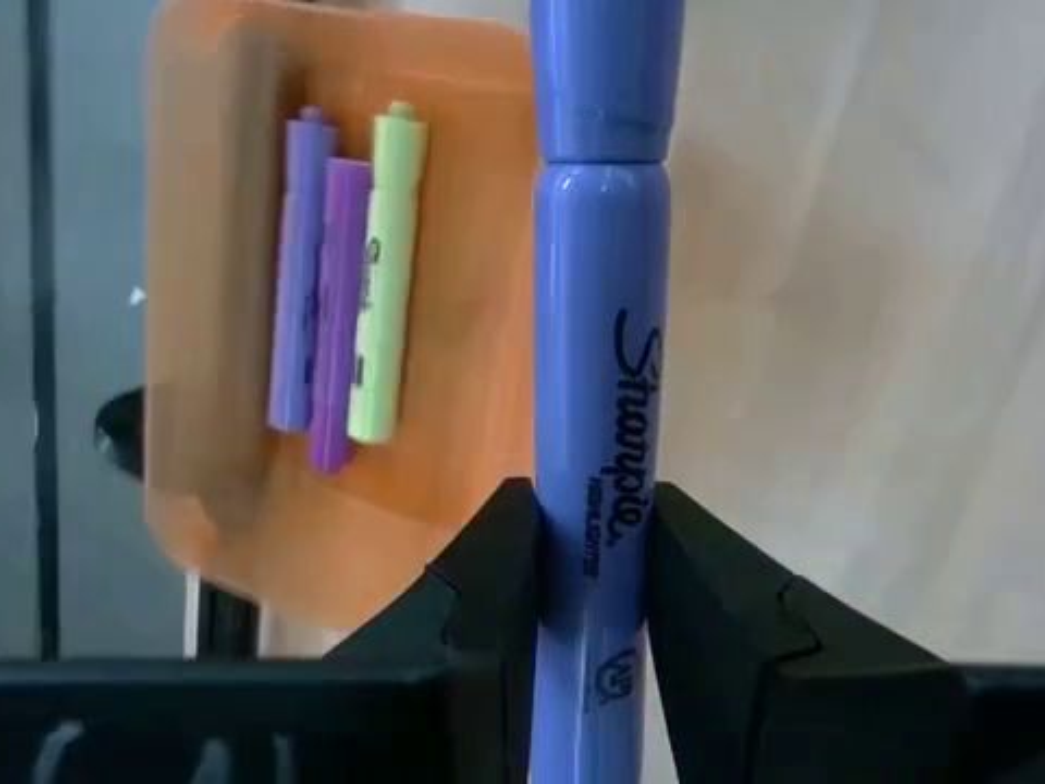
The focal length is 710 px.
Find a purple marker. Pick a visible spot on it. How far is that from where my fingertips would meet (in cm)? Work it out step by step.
Where the fingertips would meet: at (601, 522), depth ≈ 11.0 cm
Purple marker: at (606, 42), depth ≈ 7.6 cm
Forward = object depth - fingertip depth = 7.6 - 11.0 = -3.4 cm
Right of the fingertips ≈ -0.2 cm
Down from the fingertips ≈ -5.8 cm
Total distance = √(forward² + right² + down²) = √((-3.4)² + (-0.2)² + (-5.8)²) = 6.7 cm
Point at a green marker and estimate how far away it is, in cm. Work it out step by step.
Position in the image: (397, 138)
Edges: (372, 443), (402, 103)
Span in the image = √((402 - 372)² + (443 - 103)²) = 341 px
Physical span ≈ 12.0 cm
Depth = focal length × physical span / span in the image = 710 × 12.0 / 341 = 25.0 cm
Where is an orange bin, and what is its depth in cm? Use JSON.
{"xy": [316, 543], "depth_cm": 26.9}
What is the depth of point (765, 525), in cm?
23.7
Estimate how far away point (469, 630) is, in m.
0.062
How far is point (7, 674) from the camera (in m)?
0.034
